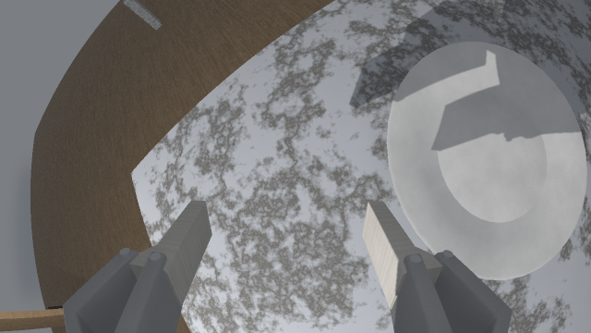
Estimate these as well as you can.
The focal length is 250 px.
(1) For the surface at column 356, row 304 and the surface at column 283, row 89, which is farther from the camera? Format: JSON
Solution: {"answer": "surface at column 283, row 89"}
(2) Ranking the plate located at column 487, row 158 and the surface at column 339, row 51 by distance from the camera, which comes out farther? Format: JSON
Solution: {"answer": "surface at column 339, row 51"}
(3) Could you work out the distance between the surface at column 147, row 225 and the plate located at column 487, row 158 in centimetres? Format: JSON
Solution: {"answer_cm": 38}
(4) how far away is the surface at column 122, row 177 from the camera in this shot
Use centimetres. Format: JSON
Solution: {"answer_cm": 143}
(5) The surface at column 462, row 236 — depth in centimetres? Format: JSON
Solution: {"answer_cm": 15}
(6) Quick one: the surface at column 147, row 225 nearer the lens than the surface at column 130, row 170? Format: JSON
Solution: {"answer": true}
